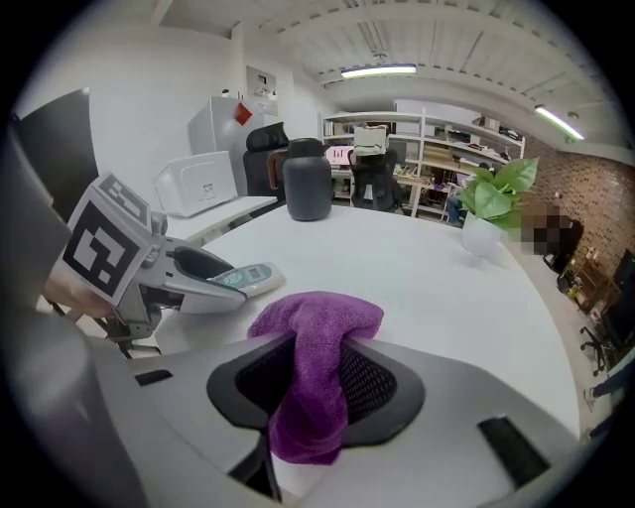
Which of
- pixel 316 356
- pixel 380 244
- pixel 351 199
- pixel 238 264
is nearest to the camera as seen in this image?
pixel 316 356

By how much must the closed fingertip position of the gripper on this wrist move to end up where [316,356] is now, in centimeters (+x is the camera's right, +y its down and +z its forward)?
(0.5, 1.4, -1.6)

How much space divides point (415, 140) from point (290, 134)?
215.7 centimetres

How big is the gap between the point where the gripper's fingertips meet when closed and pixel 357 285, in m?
0.128

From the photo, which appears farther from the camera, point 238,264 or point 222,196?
point 222,196

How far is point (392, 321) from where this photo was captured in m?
0.162

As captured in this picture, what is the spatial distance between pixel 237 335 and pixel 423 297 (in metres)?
0.252

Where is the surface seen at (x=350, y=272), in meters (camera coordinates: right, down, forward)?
(0.052, 0.026, 0.240)

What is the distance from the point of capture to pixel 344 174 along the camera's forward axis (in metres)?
2.414

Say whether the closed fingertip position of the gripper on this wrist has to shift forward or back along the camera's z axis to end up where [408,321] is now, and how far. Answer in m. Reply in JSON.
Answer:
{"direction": "forward", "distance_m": 0.053}

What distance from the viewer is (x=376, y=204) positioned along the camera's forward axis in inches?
58.96

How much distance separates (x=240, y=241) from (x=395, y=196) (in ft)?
5.325

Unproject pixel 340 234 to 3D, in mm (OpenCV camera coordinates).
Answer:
(52, -51, 348)

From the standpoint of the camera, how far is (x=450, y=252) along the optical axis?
271 millimetres

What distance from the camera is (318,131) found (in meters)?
2.529

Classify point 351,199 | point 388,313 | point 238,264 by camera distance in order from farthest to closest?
point 351,199 → point 238,264 → point 388,313

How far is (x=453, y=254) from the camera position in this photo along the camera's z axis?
0.264m

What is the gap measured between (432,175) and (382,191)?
75.25 inches

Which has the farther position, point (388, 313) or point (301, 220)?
point (301, 220)

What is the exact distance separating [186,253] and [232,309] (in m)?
0.099

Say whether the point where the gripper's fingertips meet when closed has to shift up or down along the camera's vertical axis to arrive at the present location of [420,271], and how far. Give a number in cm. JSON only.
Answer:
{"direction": "up", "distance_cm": 2.7}

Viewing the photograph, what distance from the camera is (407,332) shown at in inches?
5.83

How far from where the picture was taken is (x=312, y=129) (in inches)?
92.34

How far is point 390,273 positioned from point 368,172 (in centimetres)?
156.7

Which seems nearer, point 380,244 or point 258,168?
point 380,244

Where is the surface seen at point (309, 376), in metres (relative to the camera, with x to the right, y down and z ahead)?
(-0.006, 0.082, 0.086)

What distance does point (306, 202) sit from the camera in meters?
0.377
